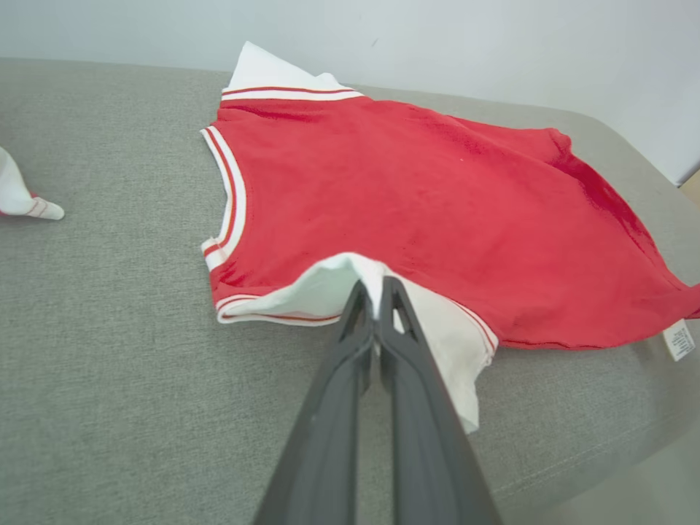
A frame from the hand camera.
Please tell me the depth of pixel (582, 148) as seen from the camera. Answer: 55.9 centimeters
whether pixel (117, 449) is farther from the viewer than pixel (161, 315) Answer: no
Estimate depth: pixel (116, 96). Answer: 32.4 centimeters
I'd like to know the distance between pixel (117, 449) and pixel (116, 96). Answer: 30.0 centimeters
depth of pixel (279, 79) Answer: 35.3 centimeters
